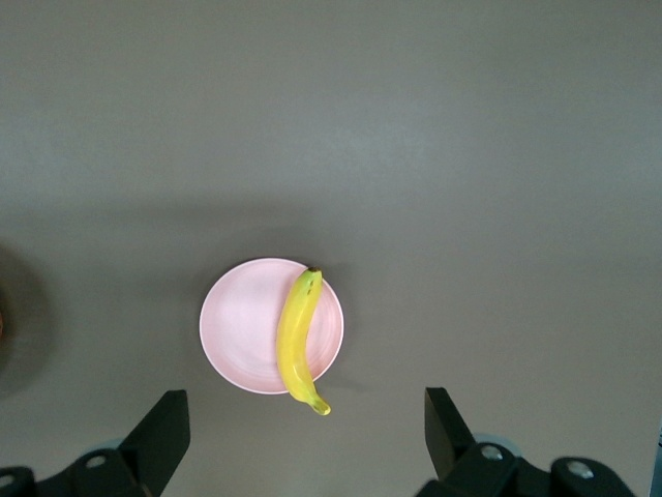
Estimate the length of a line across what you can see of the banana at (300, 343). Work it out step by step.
Actual size ~ 16.9 cm
Edges: (297, 278), (304, 401)
Apparent size = sqrt((304 - 297)**2 + (401 - 278)**2) = 123 px
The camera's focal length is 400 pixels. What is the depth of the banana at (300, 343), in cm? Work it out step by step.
Depth = focal length * actual size / apparent size = 400 * 16.9 / 123 = 55.0 cm
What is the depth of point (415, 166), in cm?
54.8
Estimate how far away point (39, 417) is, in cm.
57.1
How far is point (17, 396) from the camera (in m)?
0.564
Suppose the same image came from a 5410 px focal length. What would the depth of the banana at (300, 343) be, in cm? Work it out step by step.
Depth = focal length * actual size / apparent size = 5410 * 16.9 / 123 = 743.3 cm
